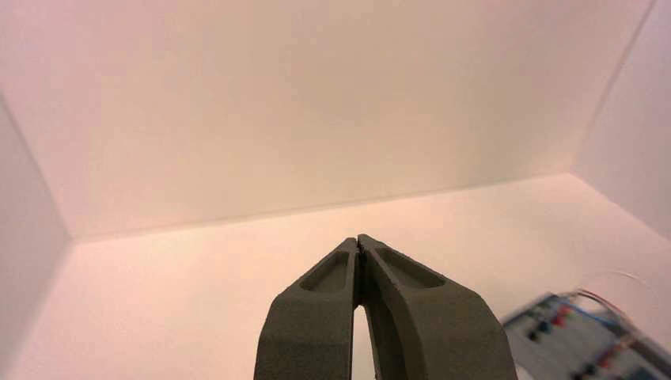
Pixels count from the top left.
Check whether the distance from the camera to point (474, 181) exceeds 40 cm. Yes
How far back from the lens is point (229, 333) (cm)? 46.6 cm
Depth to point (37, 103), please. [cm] 46.2 cm
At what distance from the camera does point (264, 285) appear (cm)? 53.3 cm
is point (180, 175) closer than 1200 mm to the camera Yes
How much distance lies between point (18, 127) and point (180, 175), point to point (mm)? 217 mm
